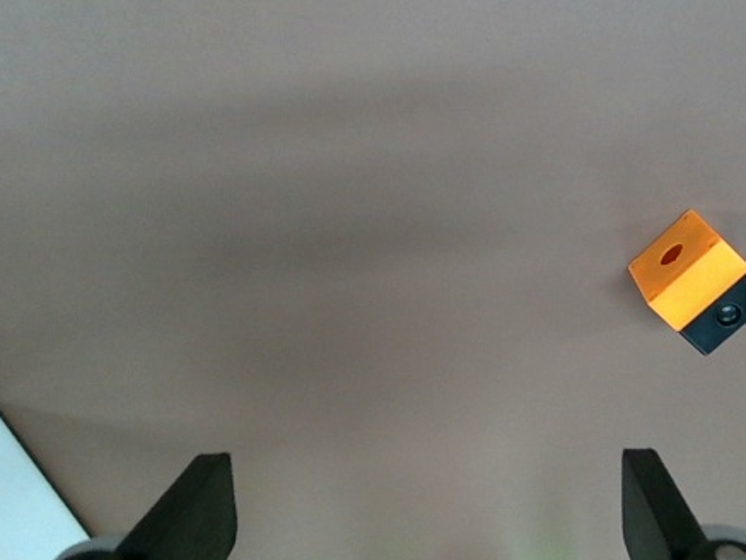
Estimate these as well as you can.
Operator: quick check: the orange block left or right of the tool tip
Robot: right
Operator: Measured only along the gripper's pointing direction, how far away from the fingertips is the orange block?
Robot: 30.6 cm
